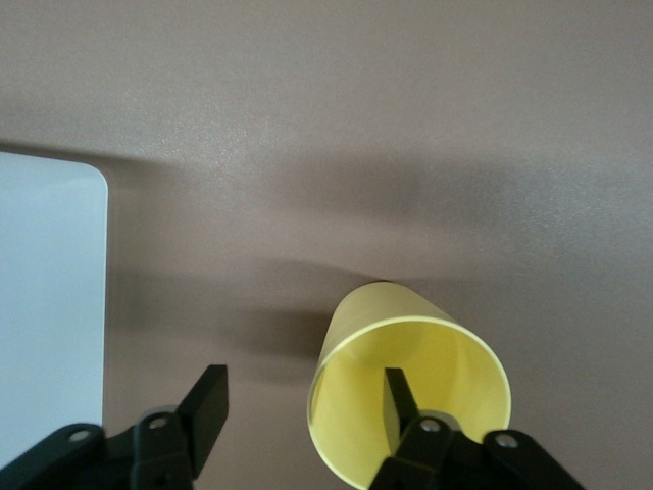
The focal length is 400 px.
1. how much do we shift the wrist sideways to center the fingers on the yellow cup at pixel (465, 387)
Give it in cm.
7.2 centimetres right
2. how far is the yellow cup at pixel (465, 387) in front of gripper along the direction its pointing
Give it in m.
0.015 metres
